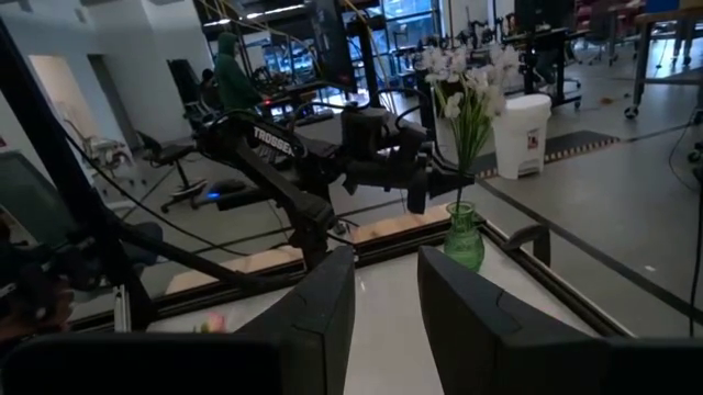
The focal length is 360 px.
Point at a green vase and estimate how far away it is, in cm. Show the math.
Location: (465, 248)
Opposite edges: (446, 237), (481, 237)
Span in the image = 481 - 446 = 35 px
Physical span ≈ 6.2 cm
Depth = focal length * physical span / span in the image = 360 * 6.2 / 35 = 63.8 cm
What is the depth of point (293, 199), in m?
0.67
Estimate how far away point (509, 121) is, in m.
2.84
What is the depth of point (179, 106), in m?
5.38
